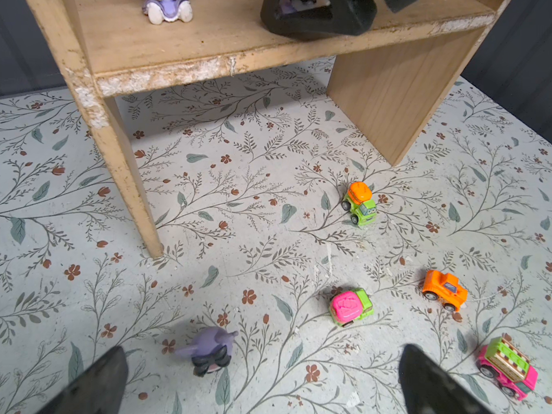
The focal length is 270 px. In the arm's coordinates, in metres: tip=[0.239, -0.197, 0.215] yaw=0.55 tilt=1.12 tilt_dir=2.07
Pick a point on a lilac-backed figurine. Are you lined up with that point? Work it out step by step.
Lilac-backed figurine: pixel (209, 351)
Spot straight below the gripper: (241, 404)
Error right in the image ≈ -0.030 m
Error up in the image ≈ 0.032 m
Image right, in the arm's axes = (cos(yaw), sin(yaw)) = (cos(0.55), sin(0.55)) = (0.853, 0.523)
Image up, in the arm's axes = (-sin(yaw), cos(yaw)) = (-0.523, 0.853)
Move = error right · image right + error up · image up = -0.030 · (0.853, 0.523) + 0.032 · (-0.523, 0.853) = (-0.042, 0.012) m
New position = tip + move = (0.239, -0.197) + (-0.042, 0.012) = (0.197, -0.185) m
Distance to move = √((-0.042)² + 0.012²) = 0.044 m
Lined up (within 0.02 m)? 0.044 ≥ 0.02, so no
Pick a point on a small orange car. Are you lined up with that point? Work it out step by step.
Small orange car: pixel (442, 288)
Spot straight below the gripper: (241, 404)
Error right in the image ≈ 0.228 m
Error up in the image ≈ 0.101 m
Image right, in the arm's axes = (cos(yaw), sin(yaw)) = (cos(0.55), sin(0.55)) = (0.853, 0.523)
Image up, in the arm's axes = (-sin(yaw), cos(yaw)) = (-0.523, 0.853)
Move = error right · image right + error up · image up = 0.228 · (0.853, 0.523) + 0.101 · (-0.523, 0.853) = (0.142, 0.205) m
New position = tip + move = (0.239, -0.197) + (0.142, 0.205) = (0.381, 0.008) m
Distance to move = √(0.142² + 0.205²) = 0.249 m
Lined up (within 0.02 m)? 0.249 ≥ 0.02, so no
